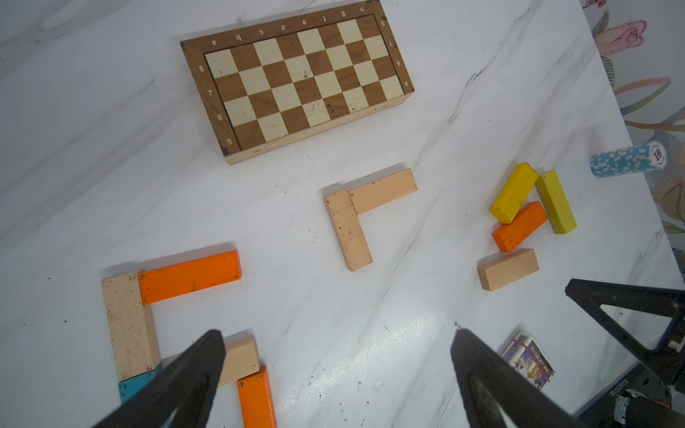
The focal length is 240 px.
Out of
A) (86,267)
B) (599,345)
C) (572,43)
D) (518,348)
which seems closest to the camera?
(86,267)

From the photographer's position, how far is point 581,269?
1.249ft

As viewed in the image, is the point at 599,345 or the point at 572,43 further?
the point at 572,43

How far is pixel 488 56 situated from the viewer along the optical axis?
0.376 m

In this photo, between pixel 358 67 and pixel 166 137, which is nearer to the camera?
pixel 166 137

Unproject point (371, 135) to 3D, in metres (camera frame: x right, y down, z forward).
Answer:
(0.043, -0.090, 0.317)

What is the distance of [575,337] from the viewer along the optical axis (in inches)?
14.36

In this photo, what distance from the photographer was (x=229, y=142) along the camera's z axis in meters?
0.247

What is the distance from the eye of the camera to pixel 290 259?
27.8 centimetres

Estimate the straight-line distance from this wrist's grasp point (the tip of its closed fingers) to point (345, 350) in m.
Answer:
0.215

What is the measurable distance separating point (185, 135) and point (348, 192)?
0.626ft

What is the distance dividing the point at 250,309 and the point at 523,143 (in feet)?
1.473

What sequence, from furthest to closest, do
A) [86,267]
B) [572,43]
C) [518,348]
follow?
1. [572,43]
2. [518,348]
3. [86,267]

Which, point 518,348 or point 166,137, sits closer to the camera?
point 166,137

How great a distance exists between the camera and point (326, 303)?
282 mm

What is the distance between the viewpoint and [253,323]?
10.34 inches

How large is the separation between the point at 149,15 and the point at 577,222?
25.57 inches

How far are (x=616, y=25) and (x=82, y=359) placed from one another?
925mm

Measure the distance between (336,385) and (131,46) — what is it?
421 mm

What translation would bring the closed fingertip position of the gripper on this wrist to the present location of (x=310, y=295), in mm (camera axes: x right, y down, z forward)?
(-34, 44, 184)

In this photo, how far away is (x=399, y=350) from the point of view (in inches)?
11.69

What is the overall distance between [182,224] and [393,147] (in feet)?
0.868

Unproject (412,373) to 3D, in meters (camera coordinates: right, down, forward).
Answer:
(0.091, 0.192, 0.298)

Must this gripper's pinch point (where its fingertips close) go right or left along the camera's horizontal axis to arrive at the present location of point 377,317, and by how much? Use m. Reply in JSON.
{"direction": "right", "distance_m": 0.047}

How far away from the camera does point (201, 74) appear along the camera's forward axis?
0.247 meters

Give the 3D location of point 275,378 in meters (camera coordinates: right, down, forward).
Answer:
(-0.070, 0.175, 0.262)

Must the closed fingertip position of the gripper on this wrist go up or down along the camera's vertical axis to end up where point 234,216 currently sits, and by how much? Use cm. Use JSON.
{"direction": "up", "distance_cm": 4.2}
